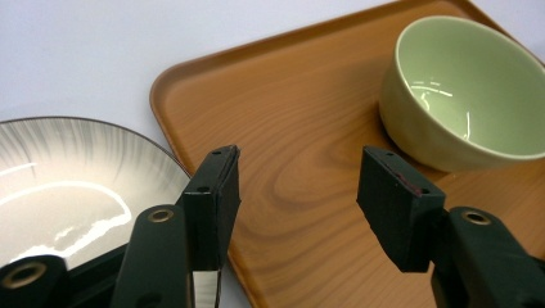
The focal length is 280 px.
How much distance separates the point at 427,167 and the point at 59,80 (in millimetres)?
290

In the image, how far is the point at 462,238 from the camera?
0.202 ft

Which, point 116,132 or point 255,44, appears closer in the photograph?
point 116,132

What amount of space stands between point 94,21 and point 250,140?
0.171 metres

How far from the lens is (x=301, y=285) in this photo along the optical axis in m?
0.169

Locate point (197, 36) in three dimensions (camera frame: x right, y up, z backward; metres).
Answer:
(-0.067, 0.105, -0.247)

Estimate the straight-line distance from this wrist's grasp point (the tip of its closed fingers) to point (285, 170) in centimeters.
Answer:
8.9

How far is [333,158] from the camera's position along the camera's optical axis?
0.214 meters

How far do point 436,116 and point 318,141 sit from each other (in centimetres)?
11.6

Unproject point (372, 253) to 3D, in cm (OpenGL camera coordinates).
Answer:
(6.6, -6.6, -18.6)

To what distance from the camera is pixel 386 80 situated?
0.647ft

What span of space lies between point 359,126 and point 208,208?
18.5cm

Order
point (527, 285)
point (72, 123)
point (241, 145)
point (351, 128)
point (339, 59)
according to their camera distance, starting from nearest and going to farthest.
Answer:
point (527, 285)
point (72, 123)
point (241, 145)
point (351, 128)
point (339, 59)

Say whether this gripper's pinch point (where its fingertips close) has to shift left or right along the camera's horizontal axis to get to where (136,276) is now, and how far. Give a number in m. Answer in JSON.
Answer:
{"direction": "left", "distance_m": 0.035}

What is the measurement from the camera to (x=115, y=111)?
201 millimetres

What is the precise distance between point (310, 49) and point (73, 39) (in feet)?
0.655

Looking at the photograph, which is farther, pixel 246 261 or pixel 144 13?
pixel 144 13

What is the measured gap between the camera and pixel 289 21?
0.910 feet

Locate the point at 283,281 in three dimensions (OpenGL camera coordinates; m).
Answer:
(0.006, -0.077, -0.168)

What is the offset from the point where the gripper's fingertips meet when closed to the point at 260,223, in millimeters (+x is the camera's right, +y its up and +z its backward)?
(-18, -38, -68)

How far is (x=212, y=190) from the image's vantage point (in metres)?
0.075

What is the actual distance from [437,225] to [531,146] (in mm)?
173

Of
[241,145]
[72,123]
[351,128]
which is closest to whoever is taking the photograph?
[72,123]

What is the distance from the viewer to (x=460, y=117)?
240mm

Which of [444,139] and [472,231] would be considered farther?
[444,139]

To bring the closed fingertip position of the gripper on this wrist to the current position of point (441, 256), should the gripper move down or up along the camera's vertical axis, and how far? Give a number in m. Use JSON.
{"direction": "down", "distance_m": 0.018}

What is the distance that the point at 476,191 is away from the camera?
0.223m
